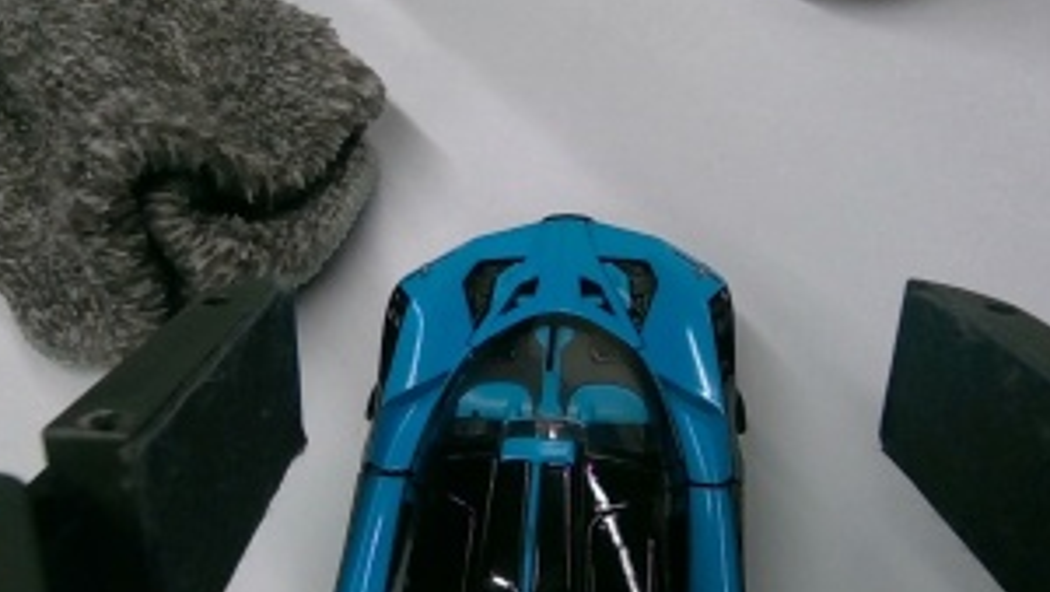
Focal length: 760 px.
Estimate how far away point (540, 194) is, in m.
0.20
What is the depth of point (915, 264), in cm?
17.0
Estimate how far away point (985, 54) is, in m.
0.20
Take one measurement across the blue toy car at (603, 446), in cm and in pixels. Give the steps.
True size ≈ 6.5 cm
Endpoints: (365, 446), (736, 446)
Size in the image = 736 - 365 = 371 px
